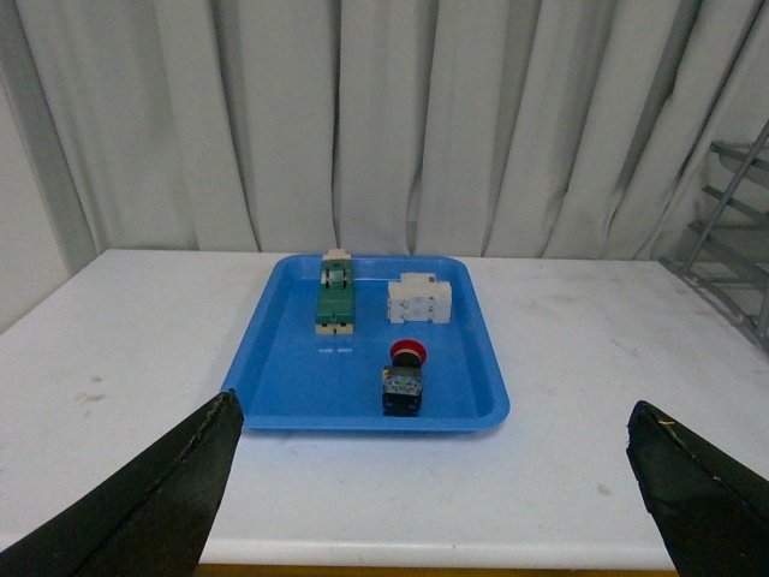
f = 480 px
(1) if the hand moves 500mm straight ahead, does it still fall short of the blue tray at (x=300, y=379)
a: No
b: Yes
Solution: a
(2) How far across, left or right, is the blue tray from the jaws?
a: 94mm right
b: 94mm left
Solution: b
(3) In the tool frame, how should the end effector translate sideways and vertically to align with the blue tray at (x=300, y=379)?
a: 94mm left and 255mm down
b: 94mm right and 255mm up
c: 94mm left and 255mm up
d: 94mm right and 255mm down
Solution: a
